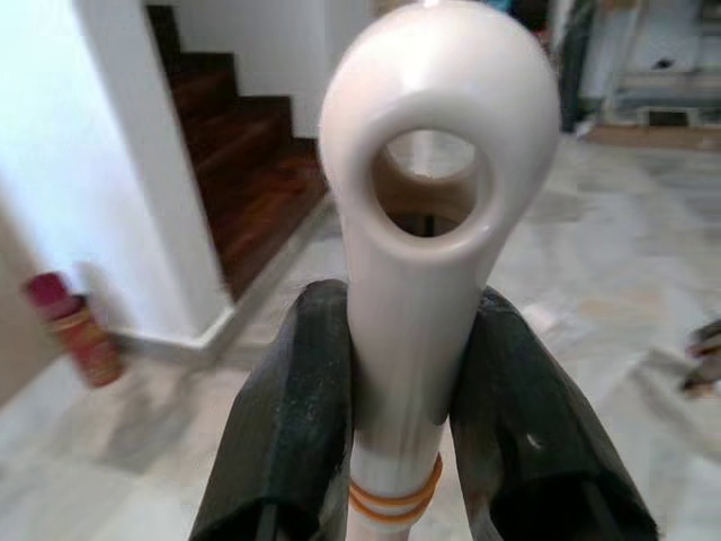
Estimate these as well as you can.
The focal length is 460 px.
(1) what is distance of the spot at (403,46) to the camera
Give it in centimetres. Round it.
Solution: 7cm
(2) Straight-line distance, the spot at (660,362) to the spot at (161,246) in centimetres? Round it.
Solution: 113cm
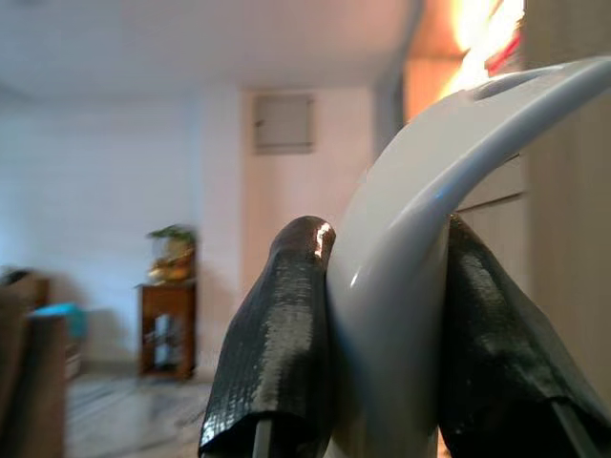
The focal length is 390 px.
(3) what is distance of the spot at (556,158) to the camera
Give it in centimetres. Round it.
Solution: 81cm
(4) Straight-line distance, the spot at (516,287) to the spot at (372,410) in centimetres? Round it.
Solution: 3cm
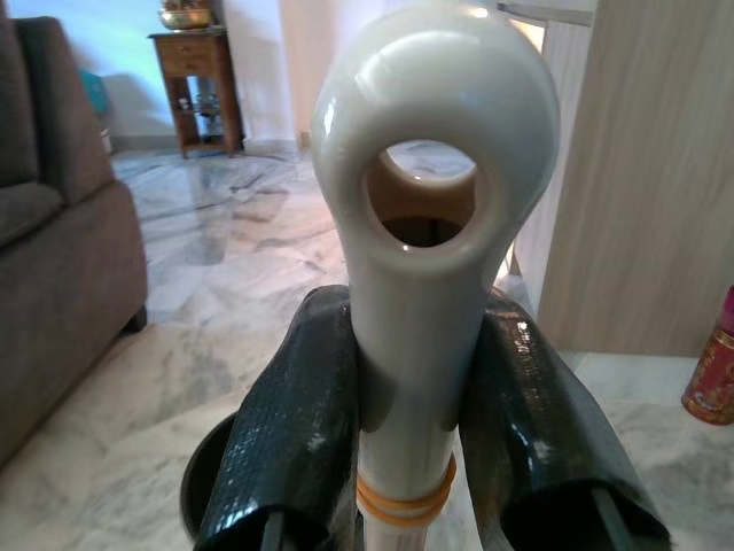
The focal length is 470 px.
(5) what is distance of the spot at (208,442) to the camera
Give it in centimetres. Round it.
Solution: 67cm
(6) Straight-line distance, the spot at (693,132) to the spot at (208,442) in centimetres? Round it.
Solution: 102cm
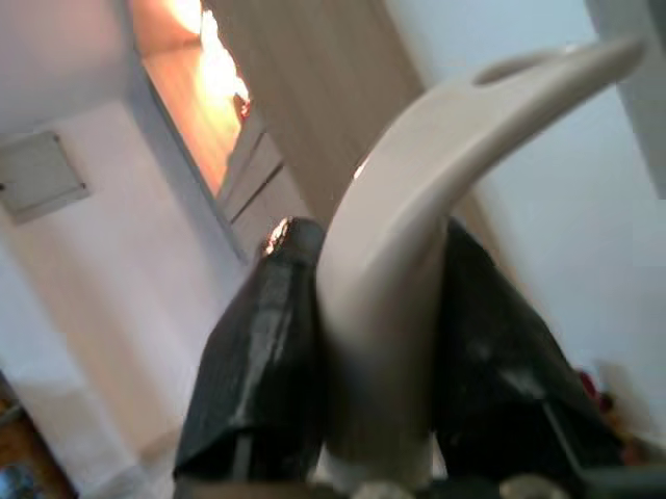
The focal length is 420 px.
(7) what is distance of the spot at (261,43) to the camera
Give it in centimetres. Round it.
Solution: 95cm
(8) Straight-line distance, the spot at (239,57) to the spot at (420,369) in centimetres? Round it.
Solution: 100cm
